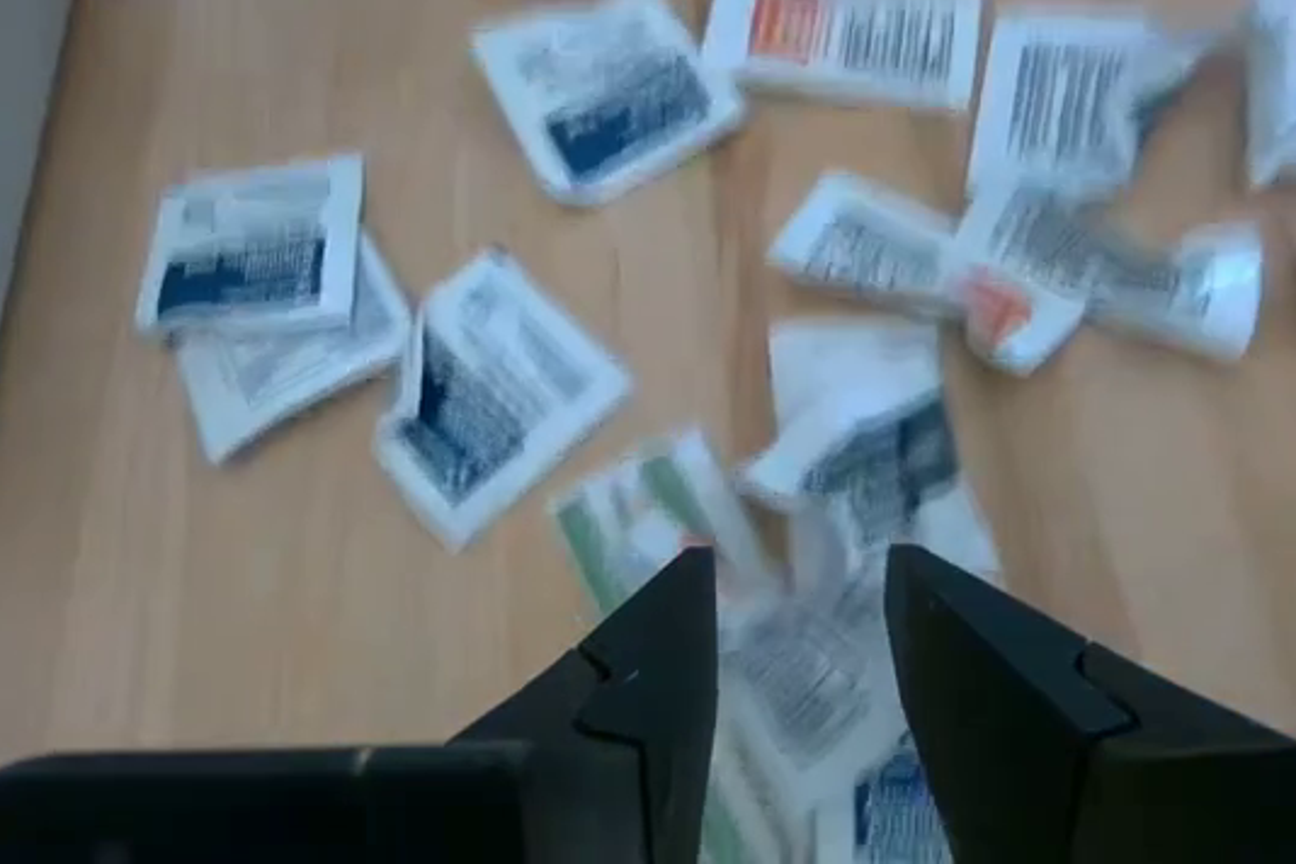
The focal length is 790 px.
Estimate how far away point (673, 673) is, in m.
0.070
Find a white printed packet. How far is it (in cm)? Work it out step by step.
Location: (513, 382)
Opposite edges: (390, 475), (562, 314)
Apparent span = sqrt((562 - 390)^2 + (475 - 314)^2) = 236 px
Physical span ≈ 4.9 cm
Distance from the camera = focal length * physical span / apparent span = 790 * 4.9 / 236 = 16.4 cm
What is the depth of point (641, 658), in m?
0.072
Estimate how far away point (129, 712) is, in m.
0.152
